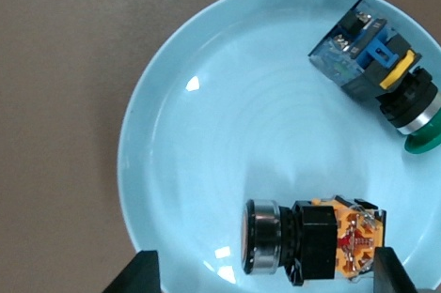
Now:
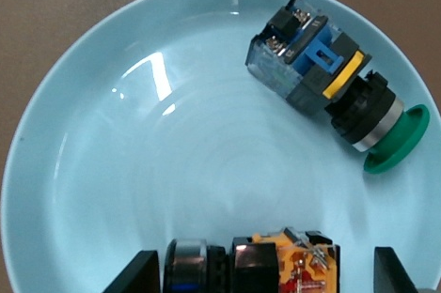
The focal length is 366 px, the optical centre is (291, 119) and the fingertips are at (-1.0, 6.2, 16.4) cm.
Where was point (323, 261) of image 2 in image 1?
[372, 222]
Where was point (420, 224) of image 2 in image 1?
out of view
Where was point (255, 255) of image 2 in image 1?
[317, 215]
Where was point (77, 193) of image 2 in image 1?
[168, 158]
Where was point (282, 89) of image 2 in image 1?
[340, 78]
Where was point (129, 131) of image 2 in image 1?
[209, 108]
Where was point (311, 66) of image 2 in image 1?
[371, 61]
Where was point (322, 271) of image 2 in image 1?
[371, 231]
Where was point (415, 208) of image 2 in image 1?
out of view
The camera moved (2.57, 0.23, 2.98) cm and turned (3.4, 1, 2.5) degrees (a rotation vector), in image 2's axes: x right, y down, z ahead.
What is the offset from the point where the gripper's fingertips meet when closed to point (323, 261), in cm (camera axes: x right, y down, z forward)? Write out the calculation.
Match in image 1: (372, 222)
Lens distortion: small
Without the rotation = (372, 222) rotated by (-3.4, -1, -2.5) degrees = (372, 242)
Shift in x = 372 - 323 = 49 px
Pixels from centre = 372 - 291 = 81 px
Depth = (focal length * move right - pixels from centre * move ahead) / shift = (366 * 2.57 - 81 * 2.98) / 49 = (940.62 - 241.38) / 49 = 699.24 / 49 = 14.3 cm
Right of the camera = (x - centre x) * depth / focal length = (323 - 291) * 14.3 / 366 = 1.3 cm
Down from the camera = (y - centre y) * depth / focal length = (261 - 119) * 14.3 / 366 = 5.5 cm
Offset = (right, down, depth) - fingertips = (1.3, 5.5, 14.3) - (-1.0, 6.2, 16.4) = (2.3, -0.7, -2.1) cm
Is that point where the fingertips would close? maybe
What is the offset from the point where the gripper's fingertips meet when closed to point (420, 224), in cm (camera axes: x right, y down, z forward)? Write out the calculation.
Match in image 1: out of view, so can't triangulate
Depth by eye: about 17.3 cm
Right of the camera = (x - centre x) * depth / focal length = (420 - 291) * 17.3 / 366 = 6.1 cm
Down from the camera = (y - centre y) * depth / focal length = (224 - 119) * 17.3 / 366 = 5.0 cm
Offset = (right, down, depth) - fingertips = (6.1, 5.0, 17.3) - (-1.0, 6.2, 16.4) = (7.1, -1.2, 0.9) cm
Is that point where the fingertips would close? no
